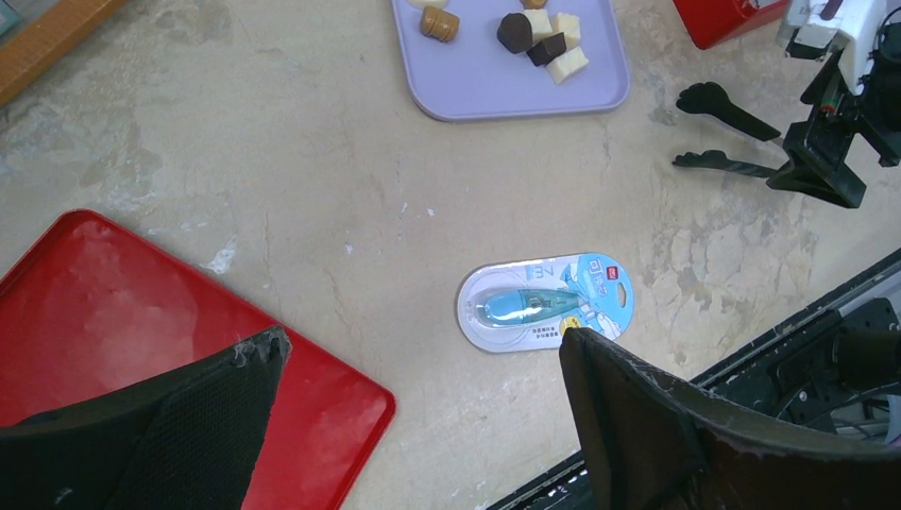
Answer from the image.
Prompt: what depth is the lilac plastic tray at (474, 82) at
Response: Seen from the camera, the lilac plastic tray lies at a depth of 39.3 centimetres.

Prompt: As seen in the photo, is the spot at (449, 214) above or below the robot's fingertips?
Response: The spot at (449, 214) appears above the robot's fingertips in the photo.

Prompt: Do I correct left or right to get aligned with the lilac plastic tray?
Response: Relative to the end effector, the lilac plastic tray falls on the right.

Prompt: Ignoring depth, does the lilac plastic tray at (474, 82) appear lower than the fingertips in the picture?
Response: No.

